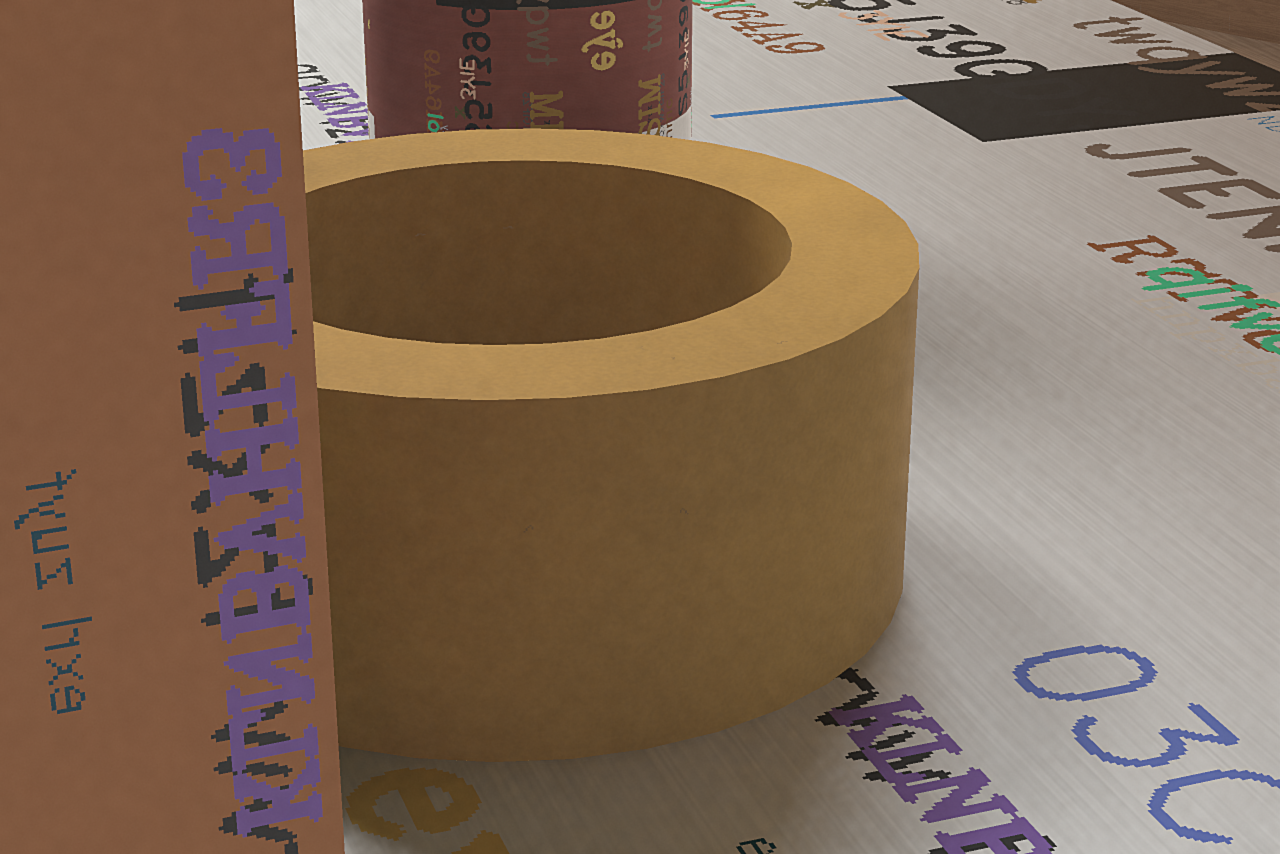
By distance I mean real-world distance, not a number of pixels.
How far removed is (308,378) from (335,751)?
3.3 cm

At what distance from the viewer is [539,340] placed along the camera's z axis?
0.360 metres

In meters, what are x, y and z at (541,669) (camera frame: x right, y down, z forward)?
(-0.012, 0.029, 0.278)

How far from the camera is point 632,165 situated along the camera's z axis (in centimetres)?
34.6

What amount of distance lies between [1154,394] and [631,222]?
100 mm

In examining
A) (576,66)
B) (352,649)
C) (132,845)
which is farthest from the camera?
(576,66)

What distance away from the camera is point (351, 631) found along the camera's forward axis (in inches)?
10.97

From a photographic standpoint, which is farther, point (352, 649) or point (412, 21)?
point (412, 21)

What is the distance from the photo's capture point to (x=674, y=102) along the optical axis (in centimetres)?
44.9

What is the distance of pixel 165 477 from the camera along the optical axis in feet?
0.567

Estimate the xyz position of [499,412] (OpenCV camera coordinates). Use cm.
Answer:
(-1.6, -0.2, 26.4)

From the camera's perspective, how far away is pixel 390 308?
1.153 feet

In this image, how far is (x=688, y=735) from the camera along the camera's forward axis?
0.287m

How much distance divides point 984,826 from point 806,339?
0.062m

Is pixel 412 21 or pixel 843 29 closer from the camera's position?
pixel 412 21

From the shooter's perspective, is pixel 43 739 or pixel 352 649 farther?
pixel 352 649

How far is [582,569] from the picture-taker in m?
0.273

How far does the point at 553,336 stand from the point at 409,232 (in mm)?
28

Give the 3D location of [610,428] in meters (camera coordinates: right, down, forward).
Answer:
(-0.003, 0.000, 0.267)

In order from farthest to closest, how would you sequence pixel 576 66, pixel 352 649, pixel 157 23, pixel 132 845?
1. pixel 576 66
2. pixel 352 649
3. pixel 132 845
4. pixel 157 23

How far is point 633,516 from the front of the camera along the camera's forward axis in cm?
27.2

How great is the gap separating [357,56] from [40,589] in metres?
0.438
